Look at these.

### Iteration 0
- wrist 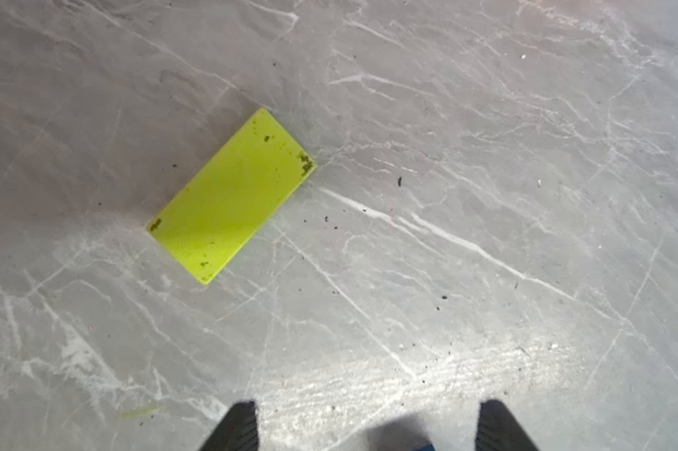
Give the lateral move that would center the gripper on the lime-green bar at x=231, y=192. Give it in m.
Best guess: 0.049 m left.

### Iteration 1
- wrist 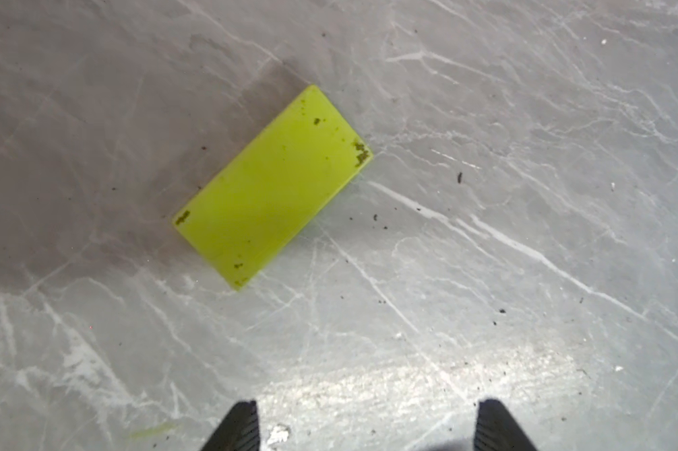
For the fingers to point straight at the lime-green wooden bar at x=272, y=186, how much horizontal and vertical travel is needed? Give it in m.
The move is 0.029 m left and 0.019 m up.

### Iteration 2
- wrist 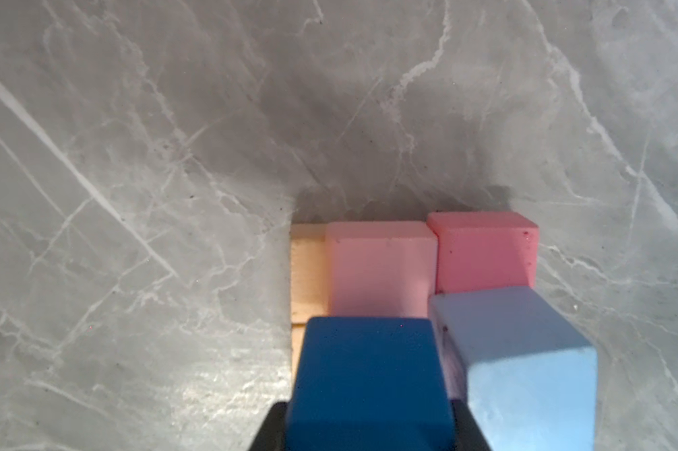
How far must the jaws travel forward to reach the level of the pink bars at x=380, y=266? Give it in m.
I'd say 0.035 m.

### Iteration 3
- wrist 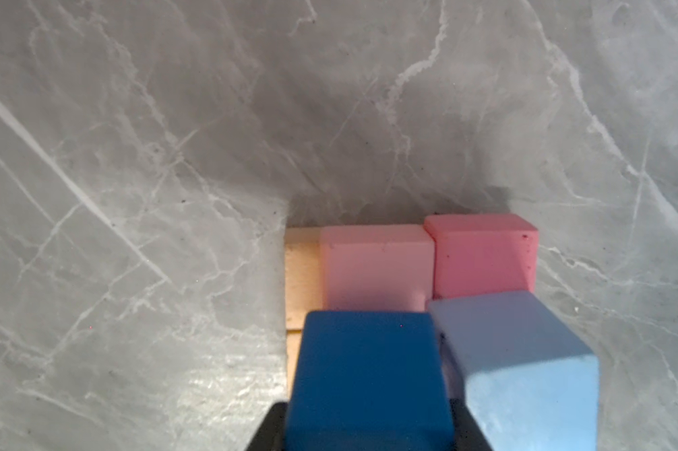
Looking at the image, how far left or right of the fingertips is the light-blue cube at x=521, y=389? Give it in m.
From here, 0.033 m right.
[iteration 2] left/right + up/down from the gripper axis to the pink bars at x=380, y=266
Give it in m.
Needs 0.004 m right and 0.013 m up to point at the pink bars at x=380, y=266.
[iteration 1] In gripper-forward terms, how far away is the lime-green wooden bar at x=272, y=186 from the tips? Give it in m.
0.066 m from the fingertips.
